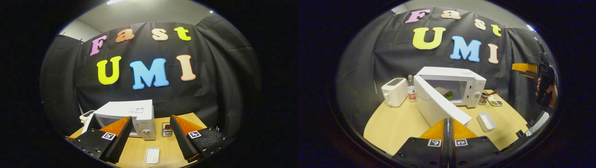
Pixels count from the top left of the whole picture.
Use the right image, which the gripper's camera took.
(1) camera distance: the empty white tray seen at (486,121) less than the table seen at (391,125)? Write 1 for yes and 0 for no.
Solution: 0
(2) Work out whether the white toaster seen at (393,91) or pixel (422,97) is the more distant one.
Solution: white toaster seen at (393,91)
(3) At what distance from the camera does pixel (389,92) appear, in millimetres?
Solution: 382
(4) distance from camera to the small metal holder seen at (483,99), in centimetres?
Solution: 58.0
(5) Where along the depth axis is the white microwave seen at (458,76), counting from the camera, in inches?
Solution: 17.1
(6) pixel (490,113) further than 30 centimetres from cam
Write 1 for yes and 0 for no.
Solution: 1
